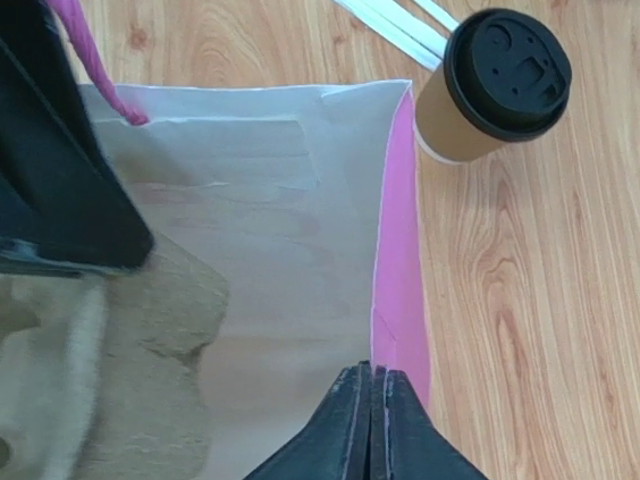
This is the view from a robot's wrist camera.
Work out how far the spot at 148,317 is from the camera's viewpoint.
In this image, the depth of the spot at 148,317 is roughly 0.198 meters.
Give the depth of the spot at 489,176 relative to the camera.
The image puts the spot at 489,176 at a depth of 0.562 meters.
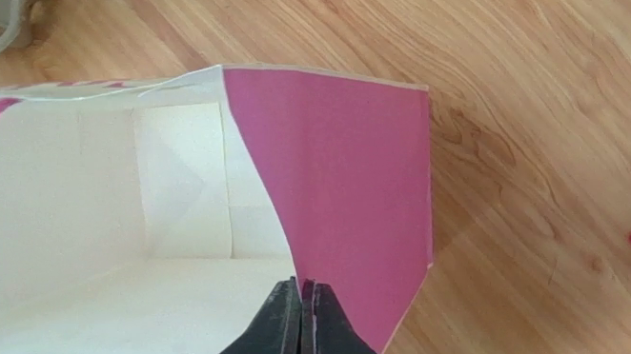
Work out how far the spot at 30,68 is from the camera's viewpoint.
In this image, the depth of the spot at 30,68 is roughly 0.496 meters.
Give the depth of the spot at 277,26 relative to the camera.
The image puts the spot at 277,26 at a depth of 0.452 meters.
